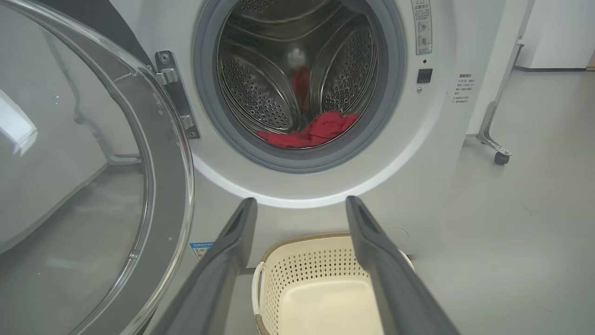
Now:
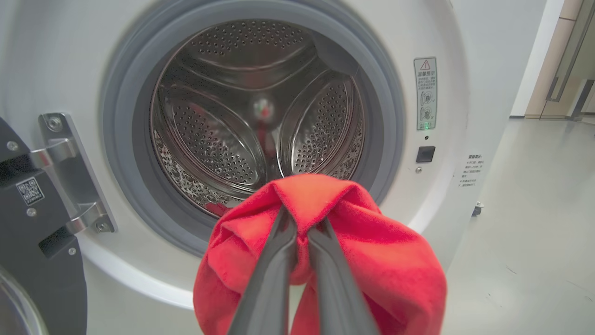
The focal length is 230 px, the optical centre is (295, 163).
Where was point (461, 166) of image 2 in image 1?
[454, 84]
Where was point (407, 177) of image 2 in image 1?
[410, 96]
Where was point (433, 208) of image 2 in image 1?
[431, 122]
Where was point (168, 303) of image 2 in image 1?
[234, 193]
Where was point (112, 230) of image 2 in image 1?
[198, 137]
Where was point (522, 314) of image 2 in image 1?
[532, 241]
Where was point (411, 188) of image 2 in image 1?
[414, 105]
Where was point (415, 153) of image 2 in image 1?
[416, 75]
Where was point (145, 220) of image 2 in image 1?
[219, 130]
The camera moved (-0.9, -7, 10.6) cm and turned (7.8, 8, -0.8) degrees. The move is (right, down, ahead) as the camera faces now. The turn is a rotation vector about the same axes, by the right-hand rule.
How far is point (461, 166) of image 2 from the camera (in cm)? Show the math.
Same point in image 1: (454, 84)
Lens distortion: small
With the camera's turn undone = (454, 84) rotated by (-7.8, -8, 0.8) degrees = (407, 124)
Disparity in x = 407 - 461 = -54 px
Pixels from centre = 407 - 295 = 112 px
Depth = (focal length * move right - pixels from centre * move ahead) / disparity = (230 * (-0.9) - 112 * 10.6) / (-54) = (-207 - 1187.2) / (-54) = -1394.2 / (-54) = 25.8 cm
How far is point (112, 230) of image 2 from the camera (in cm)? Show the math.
Same point in image 1: (198, 137)
Lens distortion: small
With the camera's turn undone = (198, 137) rotated by (-7.8, -8, 0.8) degrees = (159, 166)
Disparity in y = 166 - 230 = -64 px
Pixels from centre = 166 - 163 = 3 px
Depth = (focal length * move down - pixels from centre * move ahead) / disparity = (230 * (-7) - 3 * 10.6) / (-64) = (-1610 - 31.8) / (-64) = -1641.8 / (-64) = 25.7 cm
